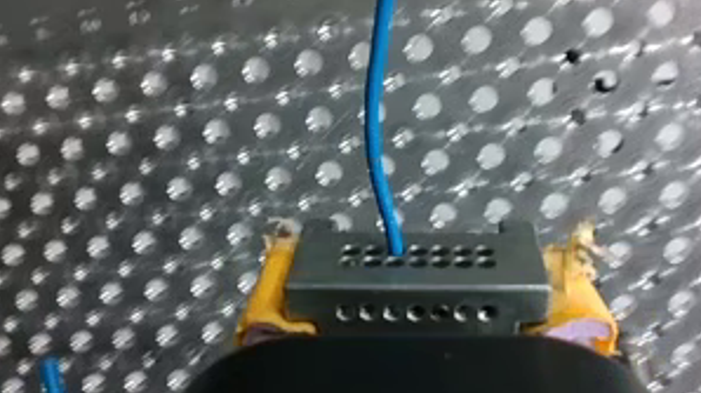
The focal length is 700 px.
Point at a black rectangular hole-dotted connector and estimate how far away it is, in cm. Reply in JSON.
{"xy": [466, 285], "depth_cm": 11.5}
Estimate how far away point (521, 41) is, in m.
0.237
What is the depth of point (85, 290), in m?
0.291
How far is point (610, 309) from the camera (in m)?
0.256
